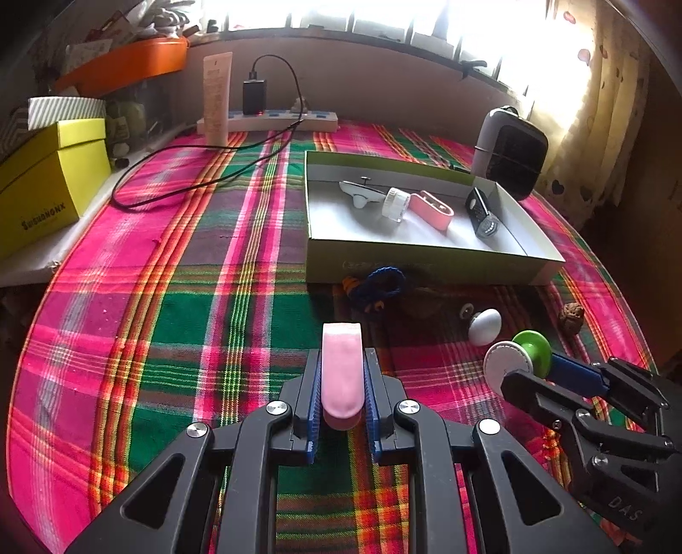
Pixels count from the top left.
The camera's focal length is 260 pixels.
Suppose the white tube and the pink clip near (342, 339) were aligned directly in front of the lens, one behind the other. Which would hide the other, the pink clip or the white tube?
the pink clip
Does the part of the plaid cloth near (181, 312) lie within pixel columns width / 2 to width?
no
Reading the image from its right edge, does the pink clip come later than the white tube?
no
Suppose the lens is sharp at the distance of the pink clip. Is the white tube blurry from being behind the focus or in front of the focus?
behind the focus
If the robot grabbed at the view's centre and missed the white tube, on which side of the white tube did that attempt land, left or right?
right
